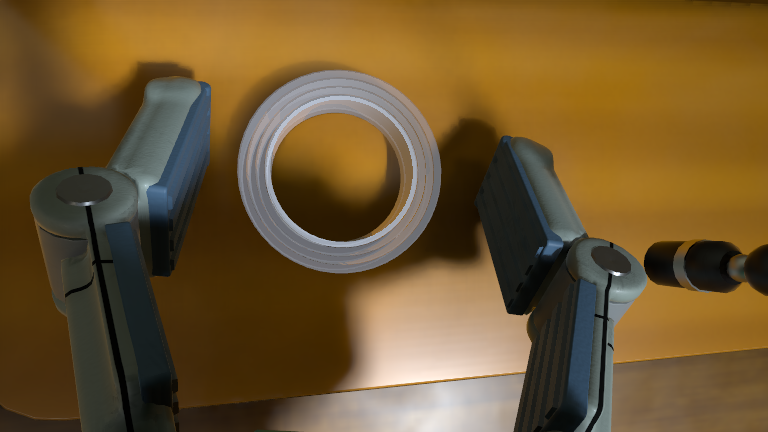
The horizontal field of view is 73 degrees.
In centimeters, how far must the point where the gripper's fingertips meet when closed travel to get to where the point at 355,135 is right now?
2.1

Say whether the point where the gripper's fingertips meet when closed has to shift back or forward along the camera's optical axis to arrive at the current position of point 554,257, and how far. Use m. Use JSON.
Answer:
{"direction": "back", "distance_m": 0.023}

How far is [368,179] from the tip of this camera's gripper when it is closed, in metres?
0.018

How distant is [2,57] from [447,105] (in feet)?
0.375

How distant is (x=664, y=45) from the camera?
0.541 ft

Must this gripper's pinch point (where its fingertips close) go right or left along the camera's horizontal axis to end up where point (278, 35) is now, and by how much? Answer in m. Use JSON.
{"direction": "left", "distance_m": 0.022}

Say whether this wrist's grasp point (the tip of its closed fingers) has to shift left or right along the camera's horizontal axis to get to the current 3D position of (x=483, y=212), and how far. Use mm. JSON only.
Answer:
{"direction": "right", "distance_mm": 33}

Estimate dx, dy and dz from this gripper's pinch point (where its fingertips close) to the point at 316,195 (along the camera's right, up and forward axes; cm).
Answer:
(-1.2, -0.6, 1.5)

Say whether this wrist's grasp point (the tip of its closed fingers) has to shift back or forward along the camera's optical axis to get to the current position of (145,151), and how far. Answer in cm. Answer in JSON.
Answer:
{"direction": "back", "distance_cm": 3.3}

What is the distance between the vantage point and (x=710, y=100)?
167mm

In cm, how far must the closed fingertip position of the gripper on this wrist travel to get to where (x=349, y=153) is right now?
1.8

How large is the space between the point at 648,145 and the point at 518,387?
0.085 metres

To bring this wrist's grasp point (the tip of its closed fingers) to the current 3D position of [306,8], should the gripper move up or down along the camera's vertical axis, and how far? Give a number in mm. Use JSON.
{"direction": "up", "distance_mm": 45}

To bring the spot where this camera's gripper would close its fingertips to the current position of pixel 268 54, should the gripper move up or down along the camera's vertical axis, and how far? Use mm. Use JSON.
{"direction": "up", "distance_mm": 32}

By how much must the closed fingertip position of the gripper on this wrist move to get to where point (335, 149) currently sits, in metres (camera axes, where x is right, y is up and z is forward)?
(-0.007, 0.007, 0.017)

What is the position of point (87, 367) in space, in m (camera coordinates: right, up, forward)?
(-0.038, -0.019, 0.067)

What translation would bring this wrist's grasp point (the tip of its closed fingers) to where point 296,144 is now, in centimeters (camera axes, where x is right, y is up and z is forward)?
(-1.7, 0.8, 1.5)

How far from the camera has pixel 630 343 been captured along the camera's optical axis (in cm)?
15.8

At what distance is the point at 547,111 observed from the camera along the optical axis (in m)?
0.156

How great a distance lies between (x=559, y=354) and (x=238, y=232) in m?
0.088
